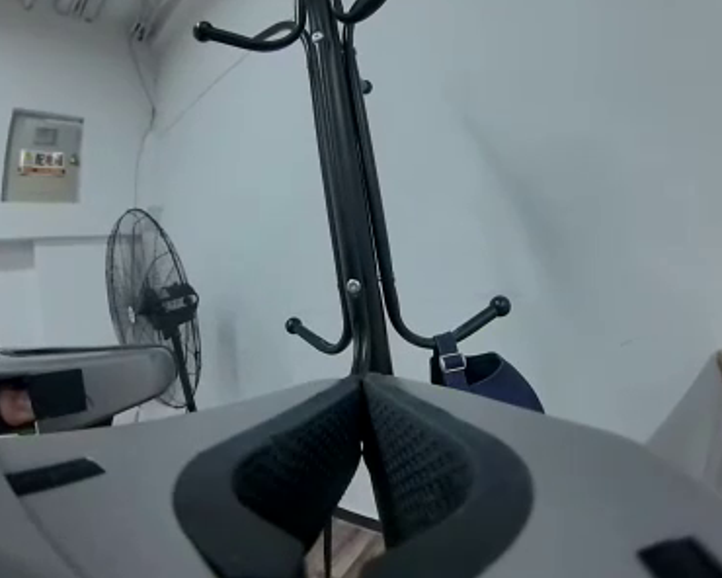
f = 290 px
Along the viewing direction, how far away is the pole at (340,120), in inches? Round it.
10 inches.

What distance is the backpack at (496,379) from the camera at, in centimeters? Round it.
27 centimeters.

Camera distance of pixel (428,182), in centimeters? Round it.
79 centimeters.

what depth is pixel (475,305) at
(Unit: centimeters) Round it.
78 centimeters.

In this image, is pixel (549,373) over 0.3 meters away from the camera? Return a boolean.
True

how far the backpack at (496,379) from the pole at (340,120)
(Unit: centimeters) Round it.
29 centimeters.

